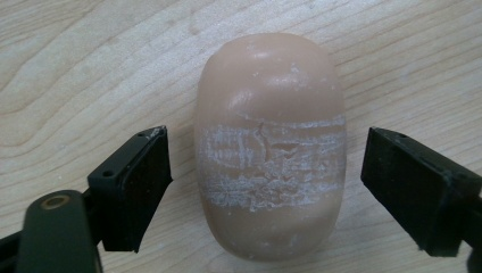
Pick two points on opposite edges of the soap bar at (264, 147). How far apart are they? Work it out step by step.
Actual size ≈ 4.8 cm
Edge pixels: (194, 147), (346, 147)
Size in pixels = 346 - 194 = 152 px
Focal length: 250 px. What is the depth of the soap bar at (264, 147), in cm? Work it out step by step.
Distance from the camera = focal length * actual size / size in pixels = 250 * 4.8 / 152 = 7.9 cm
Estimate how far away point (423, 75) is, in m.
0.103
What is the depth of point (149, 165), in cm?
7.6
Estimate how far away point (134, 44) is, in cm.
10.4
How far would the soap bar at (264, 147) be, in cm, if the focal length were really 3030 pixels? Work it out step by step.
Distance from the camera = focal length * actual size / size in pixels = 3030 * 4.8 / 152 = 95.7 cm
